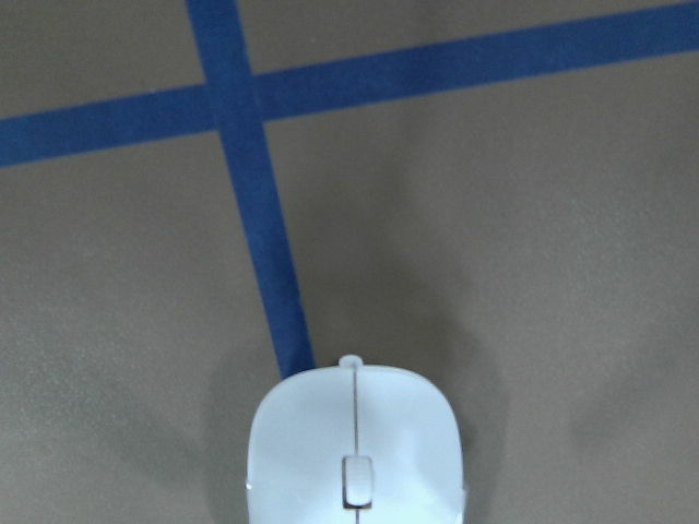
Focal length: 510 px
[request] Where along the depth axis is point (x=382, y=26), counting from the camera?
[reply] Its depth is about 105 millimeters.
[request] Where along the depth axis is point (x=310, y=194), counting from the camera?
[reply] Its depth is about 119 millimeters.
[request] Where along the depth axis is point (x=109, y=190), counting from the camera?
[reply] Its depth is about 116 millimeters.
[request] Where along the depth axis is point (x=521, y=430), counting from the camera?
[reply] Its depth is about 153 millimeters.
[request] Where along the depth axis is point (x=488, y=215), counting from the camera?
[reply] Its depth is about 123 millimeters.
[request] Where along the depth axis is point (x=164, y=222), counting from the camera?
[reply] Its depth is about 120 millimeters.
